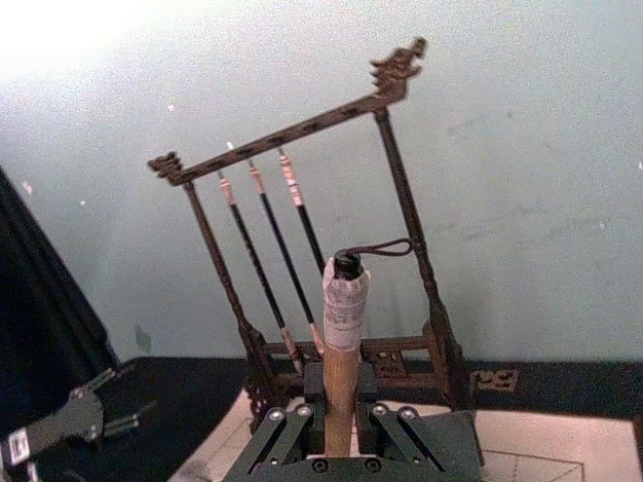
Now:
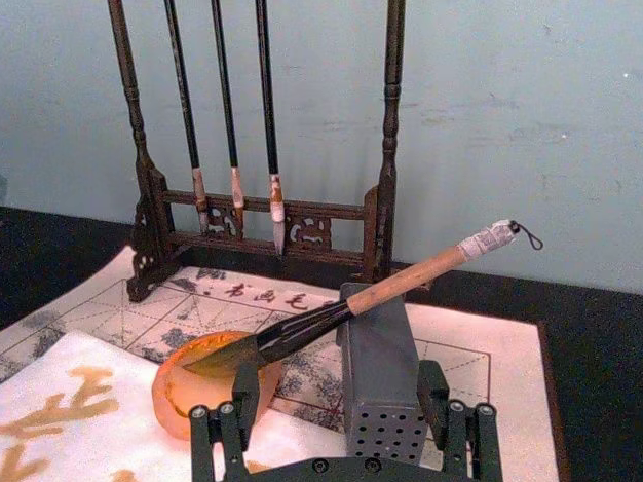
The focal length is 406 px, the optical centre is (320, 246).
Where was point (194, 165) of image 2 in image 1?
[281, 326]
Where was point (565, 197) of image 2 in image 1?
[627, 279]
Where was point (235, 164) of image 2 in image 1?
[312, 321]
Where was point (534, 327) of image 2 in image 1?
[628, 424]
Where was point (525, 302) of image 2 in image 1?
[618, 392]
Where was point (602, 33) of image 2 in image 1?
[600, 138]
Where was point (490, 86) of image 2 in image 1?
[514, 199]
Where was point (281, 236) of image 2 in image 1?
hidden
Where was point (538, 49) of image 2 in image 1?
[546, 163]
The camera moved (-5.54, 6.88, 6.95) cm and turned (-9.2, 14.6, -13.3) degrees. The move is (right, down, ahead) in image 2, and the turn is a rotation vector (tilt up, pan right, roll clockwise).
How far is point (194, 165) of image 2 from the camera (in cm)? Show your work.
In image 1: (281, 326)
Lens distortion: small
Without the rotation = (281, 326) rotated by (9.2, -14.6, 13.3) degrees = (163, 239)
Parallax in y = 239 - 165 = 74 px
Pixels from centre = 239 - 246 = -7 px
Depth = (focal length * move down - pixels from centre * move ahead) / parallax = (406 * 6.88 - (-7) * 6.95) / 74 = (2793.28 - (-48.65)) / 74 = 2841.93 / 74 = 38.4 cm
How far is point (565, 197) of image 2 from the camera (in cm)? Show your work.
In image 1: (627, 279)
Lens distortion: small
Without the rotation = (627, 279) rotated by (9.2, -14.6, 13.3) degrees = (480, 263)
Parallax in x = 480 - 565 = -85 px
Pixels from centre = 480 - 320 = 160 px
Depth = (focal length * move right - pixels from centre * move ahead) / parallax = (406 * (-5.54) - 160 * 6.95) / (-85) = (-2249.24 - 1112) / (-85) = -3361.24 / (-85) = 39.5 cm
